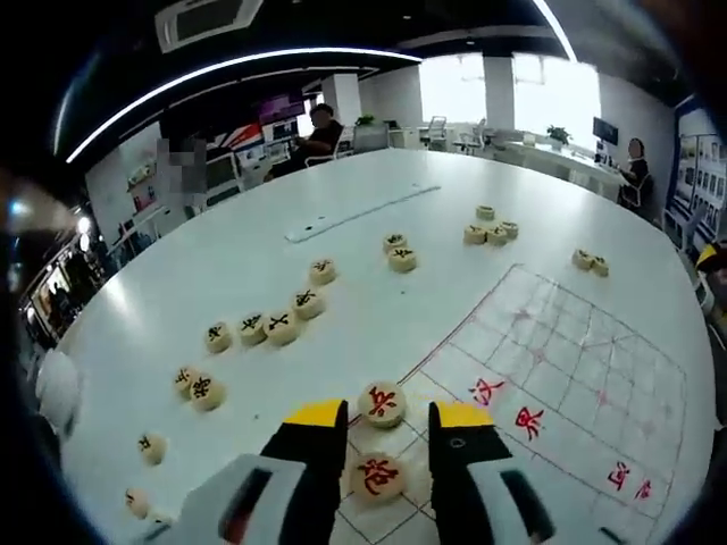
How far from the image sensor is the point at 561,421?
0.097m

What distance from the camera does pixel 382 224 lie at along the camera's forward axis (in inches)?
12.05

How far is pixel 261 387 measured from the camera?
14.0 centimetres

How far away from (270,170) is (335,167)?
1.898 m

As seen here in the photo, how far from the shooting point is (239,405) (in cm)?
12.9

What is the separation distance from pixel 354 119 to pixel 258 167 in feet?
13.525

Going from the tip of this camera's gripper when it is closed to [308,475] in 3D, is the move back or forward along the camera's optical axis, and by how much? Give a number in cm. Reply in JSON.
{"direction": "back", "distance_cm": 6.9}

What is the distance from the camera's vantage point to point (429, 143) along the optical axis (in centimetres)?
371.9

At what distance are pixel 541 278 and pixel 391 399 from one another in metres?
0.182

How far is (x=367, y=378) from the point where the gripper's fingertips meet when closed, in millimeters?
19

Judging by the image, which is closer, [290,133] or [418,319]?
[418,319]

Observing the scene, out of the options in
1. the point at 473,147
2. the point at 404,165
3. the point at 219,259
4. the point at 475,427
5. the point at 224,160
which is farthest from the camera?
the point at 473,147

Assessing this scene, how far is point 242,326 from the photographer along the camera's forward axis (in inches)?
6.76

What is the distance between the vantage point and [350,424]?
0.393 feet

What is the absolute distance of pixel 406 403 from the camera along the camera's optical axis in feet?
0.418

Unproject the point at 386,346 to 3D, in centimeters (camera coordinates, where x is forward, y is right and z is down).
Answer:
(16.0, 0.4, 3.6)

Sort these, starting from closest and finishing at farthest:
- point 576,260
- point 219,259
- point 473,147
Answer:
point 576,260
point 219,259
point 473,147

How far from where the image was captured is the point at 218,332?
16.8cm

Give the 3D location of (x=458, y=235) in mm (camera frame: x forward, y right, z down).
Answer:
(266, 91, -69)

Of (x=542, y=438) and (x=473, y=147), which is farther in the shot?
(x=473, y=147)

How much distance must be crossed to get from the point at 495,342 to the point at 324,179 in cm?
57.5

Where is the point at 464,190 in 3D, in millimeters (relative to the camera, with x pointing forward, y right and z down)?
(400, 155, -195)

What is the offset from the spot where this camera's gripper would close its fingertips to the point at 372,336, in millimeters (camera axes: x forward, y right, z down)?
(43, -4, -20)

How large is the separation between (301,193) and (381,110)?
6049mm

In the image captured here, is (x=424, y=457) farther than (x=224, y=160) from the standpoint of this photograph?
No

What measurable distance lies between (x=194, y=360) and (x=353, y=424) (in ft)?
0.511

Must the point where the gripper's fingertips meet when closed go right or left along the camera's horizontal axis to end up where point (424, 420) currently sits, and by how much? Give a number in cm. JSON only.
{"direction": "right", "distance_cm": 2.6}
